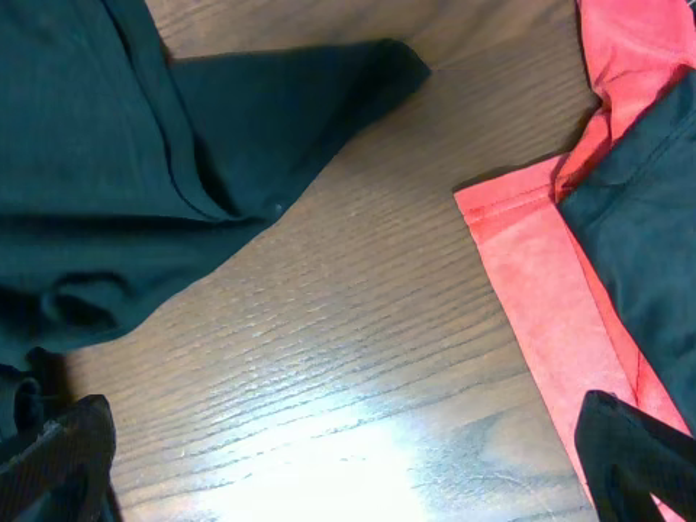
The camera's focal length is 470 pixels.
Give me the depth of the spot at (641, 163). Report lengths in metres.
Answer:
0.225 metres
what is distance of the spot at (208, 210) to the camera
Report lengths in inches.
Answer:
10.1 inches
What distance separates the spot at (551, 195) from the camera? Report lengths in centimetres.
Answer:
24.1 centimetres
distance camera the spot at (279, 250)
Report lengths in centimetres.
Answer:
25.4 centimetres
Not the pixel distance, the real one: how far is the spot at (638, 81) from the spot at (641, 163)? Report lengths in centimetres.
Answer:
4.1 centimetres
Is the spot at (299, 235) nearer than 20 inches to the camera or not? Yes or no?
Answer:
Yes
